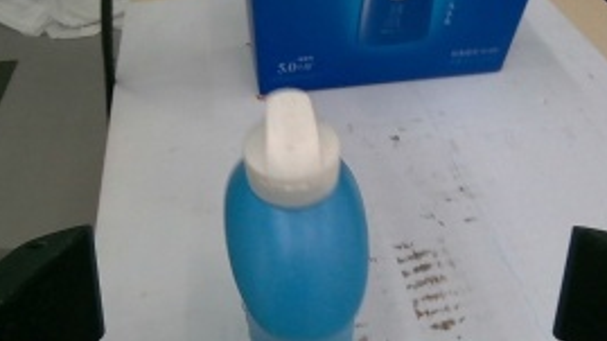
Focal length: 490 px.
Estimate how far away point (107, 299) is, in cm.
34.4
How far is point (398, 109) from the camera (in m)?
0.461
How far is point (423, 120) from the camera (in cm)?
45.0
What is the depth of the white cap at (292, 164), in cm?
16.2
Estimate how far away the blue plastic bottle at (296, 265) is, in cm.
17.1
